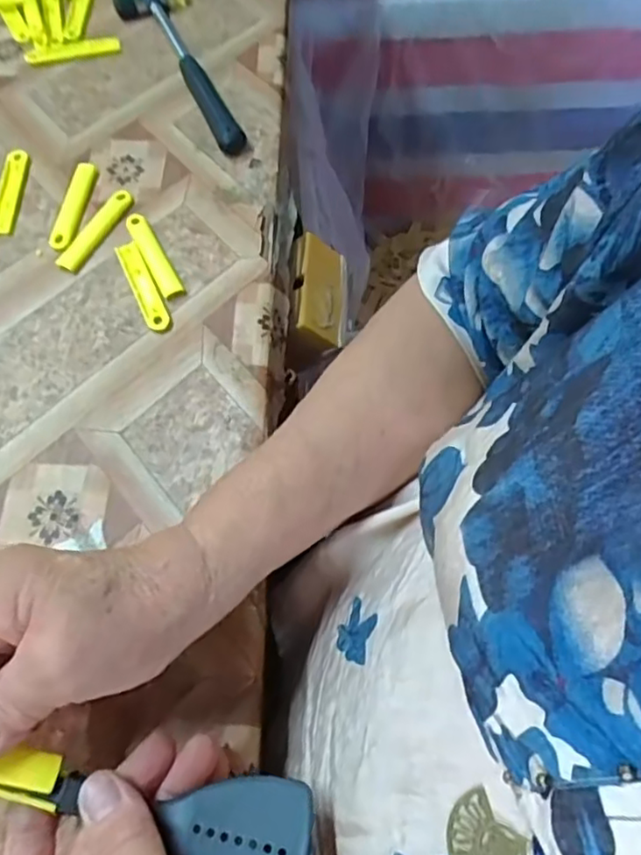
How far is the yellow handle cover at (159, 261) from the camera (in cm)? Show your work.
Opposite edges: (131, 214), (176, 296)
Actual size ≈ 6.4 cm
Apparent size = √((176 − 131)² + (296 − 214)²) = 94 px
Focal length ≈ 620 px
Depth = focal length × actual size / apparent size = 620 × 6.4 / 94 = 42.2 cm
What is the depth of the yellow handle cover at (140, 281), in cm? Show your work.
Opposite edges: (124, 244), (164, 332)
Actual size ≈ 6.4 cm
Apparent size = √((164 − 124)² + (332 − 244)²) = 97 px
Depth = focal length × actual size / apparent size = 620 × 6.4 / 97 = 40.9 cm
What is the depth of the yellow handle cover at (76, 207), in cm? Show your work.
Opposite edges: (90, 162), (56, 251)
Actual size ≈ 6.7 cm
Apparent size = √((90 − 56)² + (251 − 162)²) = 95 px
Depth = focal length × actual size / apparent size = 620 × 6.7 / 95 = 43.7 cm
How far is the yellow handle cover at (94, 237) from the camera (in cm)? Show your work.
Opposite edges: (128, 192), (63, 270)
Actual size ≈ 7.1 cm
Apparent size = √((128 − 63)² + (270 − 192)²) = 102 px
Depth = focal length × actual size / apparent size = 620 × 7.1 / 102 = 43.2 cm
